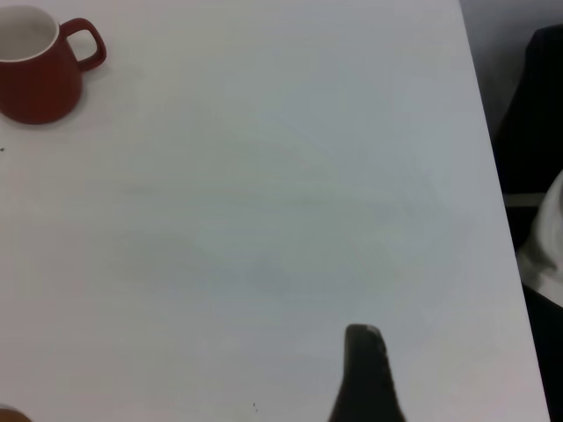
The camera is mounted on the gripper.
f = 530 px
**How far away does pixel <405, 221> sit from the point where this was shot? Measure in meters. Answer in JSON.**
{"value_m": 0.542}

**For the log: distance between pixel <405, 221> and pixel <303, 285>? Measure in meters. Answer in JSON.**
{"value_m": 0.128}

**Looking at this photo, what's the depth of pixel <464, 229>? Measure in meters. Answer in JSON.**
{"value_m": 0.543}

